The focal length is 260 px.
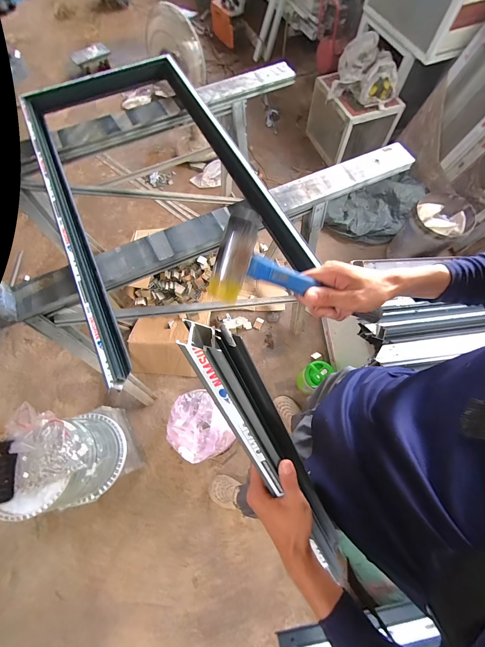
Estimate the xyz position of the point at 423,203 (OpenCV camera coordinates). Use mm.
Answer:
(946, -626, 1362)

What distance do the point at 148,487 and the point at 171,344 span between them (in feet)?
2.26

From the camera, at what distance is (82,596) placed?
107.5cm

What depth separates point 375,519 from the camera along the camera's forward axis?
280mm

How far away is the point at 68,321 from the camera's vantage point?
781 millimetres

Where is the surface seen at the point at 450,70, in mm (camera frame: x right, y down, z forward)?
(1056, -1282, 1319)

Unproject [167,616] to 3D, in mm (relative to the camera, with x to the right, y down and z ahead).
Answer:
(-310, 1218, 1082)

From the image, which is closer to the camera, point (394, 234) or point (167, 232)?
point (167, 232)

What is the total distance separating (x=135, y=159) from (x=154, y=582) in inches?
96.92

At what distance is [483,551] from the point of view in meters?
0.17

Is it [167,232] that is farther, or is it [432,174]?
[432,174]

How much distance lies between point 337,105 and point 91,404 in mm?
2170

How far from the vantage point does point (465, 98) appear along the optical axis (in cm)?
136.8

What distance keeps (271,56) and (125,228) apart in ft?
6.07

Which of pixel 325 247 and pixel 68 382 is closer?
pixel 68 382

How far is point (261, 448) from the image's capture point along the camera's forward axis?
1.011 feet

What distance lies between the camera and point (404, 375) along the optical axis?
45.9cm

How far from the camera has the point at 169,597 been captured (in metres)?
1.11

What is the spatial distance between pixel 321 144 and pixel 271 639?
8.507 feet

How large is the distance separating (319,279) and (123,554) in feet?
4.86

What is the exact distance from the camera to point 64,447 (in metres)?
0.74

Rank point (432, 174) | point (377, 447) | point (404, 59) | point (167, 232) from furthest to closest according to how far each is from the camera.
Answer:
point (432, 174) → point (404, 59) → point (167, 232) → point (377, 447)

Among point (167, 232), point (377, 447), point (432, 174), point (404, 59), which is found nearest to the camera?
point (377, 447)
